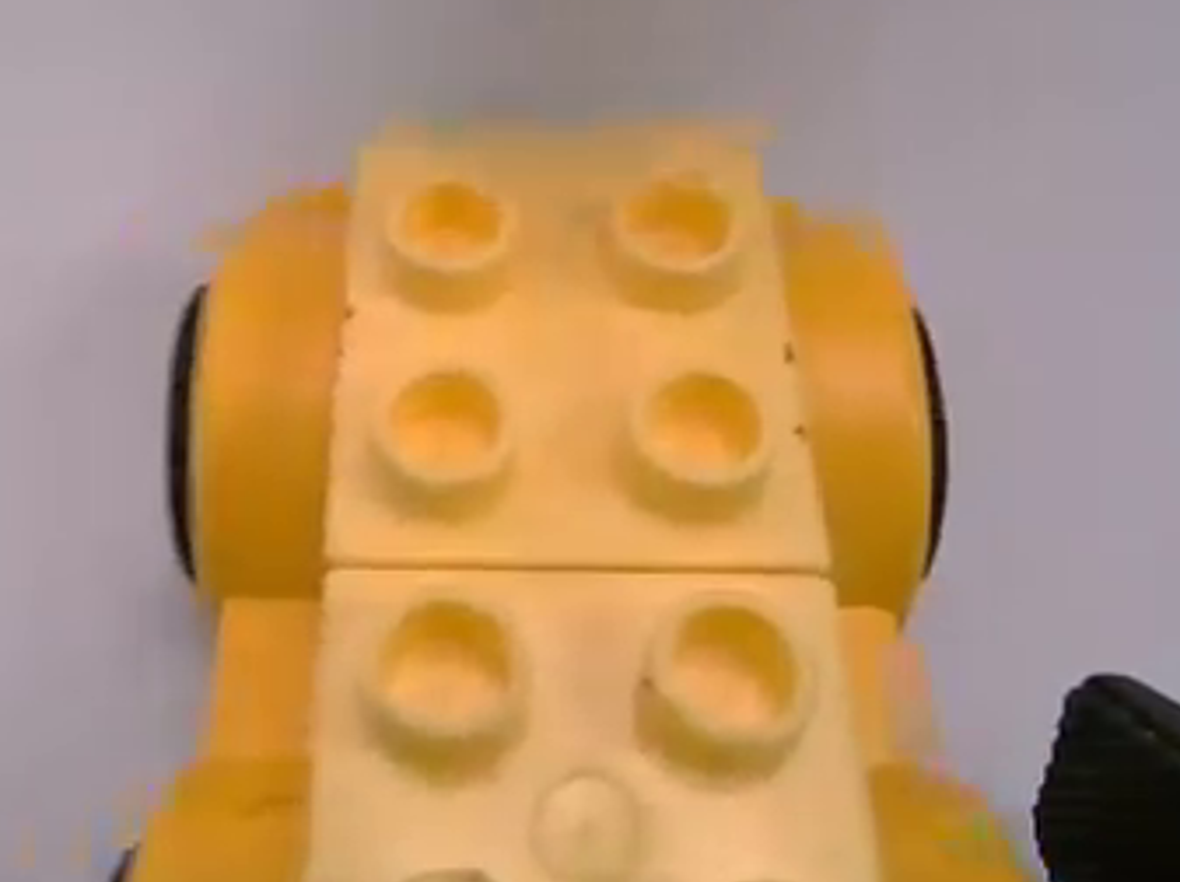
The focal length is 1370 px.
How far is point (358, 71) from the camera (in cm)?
16.8
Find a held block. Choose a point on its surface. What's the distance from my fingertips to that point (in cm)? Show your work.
Where the fingertips would meet: pixel (408, 761), depth ~ 9.5 cm
Held block: pixel (590, 827), depth ~ 7.6 cm
Forward = object depth - fingertip depth = 7.6 - 9.5 = -1.9 cm
Right of the fingertips ~ 1.0 cm
Down from the fingertips ~ -0.3 cm
Distance = sqrt(forward**2 + right**2 + down**2) = sqrt((-1.9)**2 + 1.0**2 + (-0.3)**2) = 2.2 cm
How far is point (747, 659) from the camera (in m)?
0.081
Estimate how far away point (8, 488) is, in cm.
13.4
